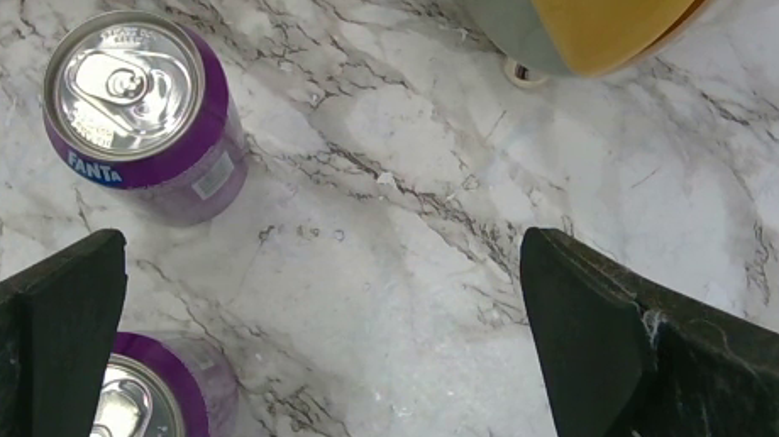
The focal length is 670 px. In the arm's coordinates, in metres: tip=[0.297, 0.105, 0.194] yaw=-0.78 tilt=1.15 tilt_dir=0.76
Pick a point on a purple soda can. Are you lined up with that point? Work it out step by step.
Purple soda can: at (138, 105)
Going straight down, the gripper lands at: (310, 297)
Error right in the picture ≈ -0.060 m
Error up in the picture ≈ 0.055 m
Picture right, in the arm's axes = (cos(yaw), sin(yaw)) = (cos(-0.78), sin(-0.78)) = (0.711, -0.703)
Picture up, in the arm's axes = (-sin(yaw), cos(yaw)) = (0.703, 0.711)
Move = error right × picture right + error up × picture up = -0.060 × (0.711, -0.703) + 0.055 × (0.703, 0.711) = (-0.004, 0.081) m
New position = tip + move = (0.297, 0.105) + (-0.004, 0.081) = (0.293, 0.186) m
Length of the move = √((-0.004)² + 0.081²) = 0.081 m
Lined up (within 0.02 m)? 0.081 ≥ 0.02, so no
